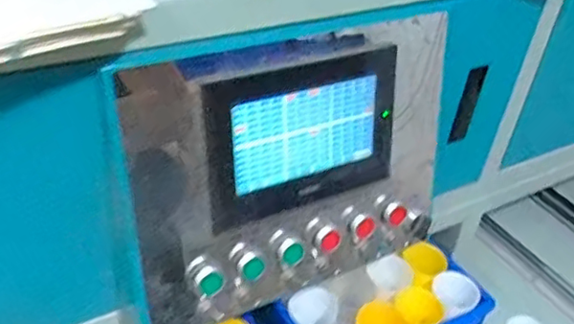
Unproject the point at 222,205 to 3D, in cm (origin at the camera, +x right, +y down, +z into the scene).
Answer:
(-5.9, 4.0, 56.6)

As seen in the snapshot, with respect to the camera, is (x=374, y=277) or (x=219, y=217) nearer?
(x=219, y=217)

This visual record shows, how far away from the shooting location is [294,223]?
0.636 meters

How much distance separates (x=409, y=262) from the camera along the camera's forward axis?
0.867 m

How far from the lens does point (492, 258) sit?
1.097 m

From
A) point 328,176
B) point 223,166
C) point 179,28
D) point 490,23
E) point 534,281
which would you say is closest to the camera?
point 179,28

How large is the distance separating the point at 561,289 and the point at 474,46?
48.2 cm

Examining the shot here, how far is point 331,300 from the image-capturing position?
0.781 meters

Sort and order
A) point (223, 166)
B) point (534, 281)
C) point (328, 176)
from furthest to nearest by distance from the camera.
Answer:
point (534, 281), point (328, 176), point (223, 166)

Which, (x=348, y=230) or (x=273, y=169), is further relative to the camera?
(x=348, y=230)

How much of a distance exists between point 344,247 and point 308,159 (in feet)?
0.440

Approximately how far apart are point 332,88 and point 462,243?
2.120ft

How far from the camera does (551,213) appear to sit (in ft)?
3.852

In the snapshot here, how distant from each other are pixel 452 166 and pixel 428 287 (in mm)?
222

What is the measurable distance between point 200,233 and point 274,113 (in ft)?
0.433

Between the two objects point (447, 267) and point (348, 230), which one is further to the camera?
point (447, 267)

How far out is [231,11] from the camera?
517 mm

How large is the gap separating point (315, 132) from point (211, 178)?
109 mm

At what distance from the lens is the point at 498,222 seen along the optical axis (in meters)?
1.127

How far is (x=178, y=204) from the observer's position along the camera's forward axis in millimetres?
550

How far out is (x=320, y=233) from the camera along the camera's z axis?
63.6 centimetres

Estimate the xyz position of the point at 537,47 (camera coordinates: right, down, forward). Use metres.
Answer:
(0.316, -0.144, 0.777)

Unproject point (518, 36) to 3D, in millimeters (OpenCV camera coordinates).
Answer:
(294, -158, 779)
